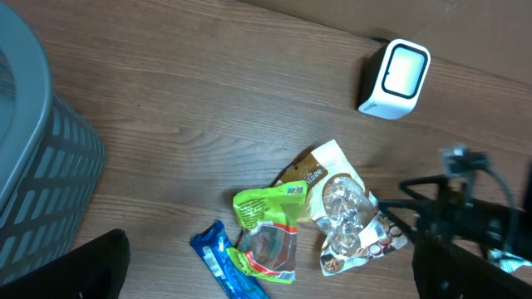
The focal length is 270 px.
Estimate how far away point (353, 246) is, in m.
0.438
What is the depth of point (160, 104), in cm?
44.3
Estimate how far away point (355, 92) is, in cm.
52.3
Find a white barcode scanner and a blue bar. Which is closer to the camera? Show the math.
White barcode scanner: pixel (396, 79), depth: about 46.4 cm
Blue bar: pixel (222, 265), depth: about 40.6 cm
Comparison: 40.6 < 46.4
Closer to the camera: blue bar
